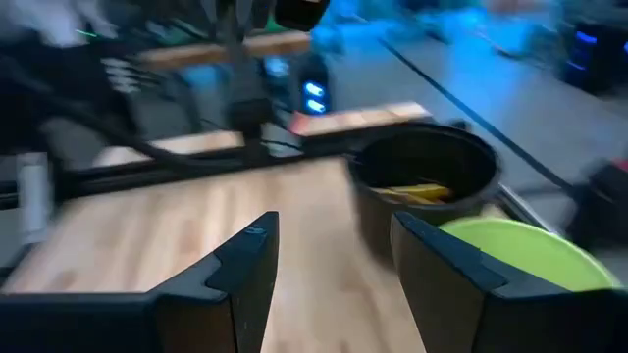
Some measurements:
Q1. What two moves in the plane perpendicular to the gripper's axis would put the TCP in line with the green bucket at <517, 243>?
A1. right: 19.1 cm, down: 11.7 cm

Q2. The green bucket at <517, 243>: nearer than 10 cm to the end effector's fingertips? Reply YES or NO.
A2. NO

